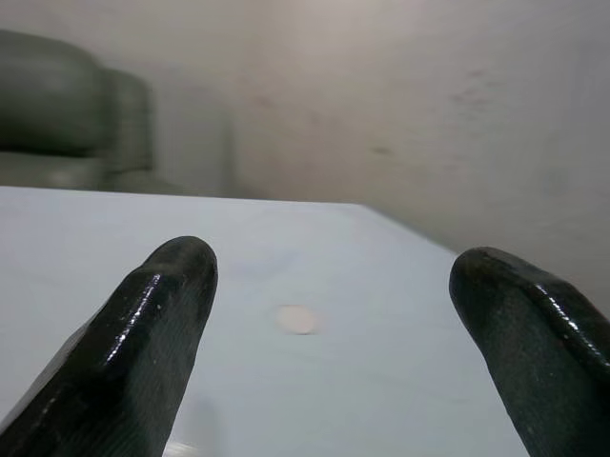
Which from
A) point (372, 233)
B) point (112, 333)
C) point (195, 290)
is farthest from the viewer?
point (372, 233)

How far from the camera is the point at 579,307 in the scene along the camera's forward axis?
0.07 metres

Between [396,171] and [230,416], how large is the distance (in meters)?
0.74

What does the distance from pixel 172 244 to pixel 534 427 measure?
0.09 metres

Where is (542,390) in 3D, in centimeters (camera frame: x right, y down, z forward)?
(4.2, 3.0, 6.9)

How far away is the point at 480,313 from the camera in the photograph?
0.291 ft

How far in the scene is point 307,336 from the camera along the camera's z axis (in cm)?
36.8

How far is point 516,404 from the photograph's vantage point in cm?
7.7

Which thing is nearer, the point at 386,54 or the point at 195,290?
the point at 195,290

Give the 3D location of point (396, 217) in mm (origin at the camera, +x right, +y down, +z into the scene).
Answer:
(204, -17, 914)

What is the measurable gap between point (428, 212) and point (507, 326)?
80.8cm

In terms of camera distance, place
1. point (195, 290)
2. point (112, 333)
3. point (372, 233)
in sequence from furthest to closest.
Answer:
1. point (372, 233)
2. point (195, 290)
3. point (112, 333)

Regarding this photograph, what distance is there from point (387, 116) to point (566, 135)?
370mm

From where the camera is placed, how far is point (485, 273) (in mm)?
86

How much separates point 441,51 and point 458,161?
23.8 cm

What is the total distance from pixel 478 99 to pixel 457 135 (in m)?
0.08

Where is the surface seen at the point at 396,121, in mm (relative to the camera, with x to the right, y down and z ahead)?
(204, -241, 905)

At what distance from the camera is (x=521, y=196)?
30.68 inches

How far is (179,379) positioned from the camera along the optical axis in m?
0.08

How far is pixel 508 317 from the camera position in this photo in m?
0.08

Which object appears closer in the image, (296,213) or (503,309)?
(503,309)

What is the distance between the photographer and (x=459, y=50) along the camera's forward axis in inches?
31.75

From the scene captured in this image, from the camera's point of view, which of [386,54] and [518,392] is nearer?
[518,392]
